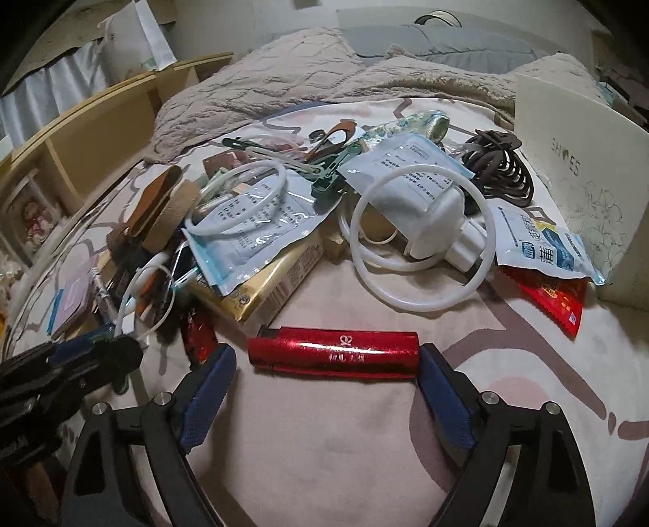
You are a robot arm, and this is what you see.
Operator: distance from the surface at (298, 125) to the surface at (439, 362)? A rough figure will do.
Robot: Around 0.43 meters
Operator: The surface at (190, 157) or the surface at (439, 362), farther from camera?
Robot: The surface at (190, 157)
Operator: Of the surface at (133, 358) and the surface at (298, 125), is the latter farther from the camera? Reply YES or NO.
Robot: YES
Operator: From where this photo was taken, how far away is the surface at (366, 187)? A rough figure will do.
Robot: Around 0.14 meters
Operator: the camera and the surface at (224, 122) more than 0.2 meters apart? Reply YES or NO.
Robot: YES
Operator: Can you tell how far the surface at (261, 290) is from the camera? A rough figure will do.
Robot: Around 0.13 meters
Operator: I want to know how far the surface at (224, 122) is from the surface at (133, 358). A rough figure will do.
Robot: Around 0.57 meters
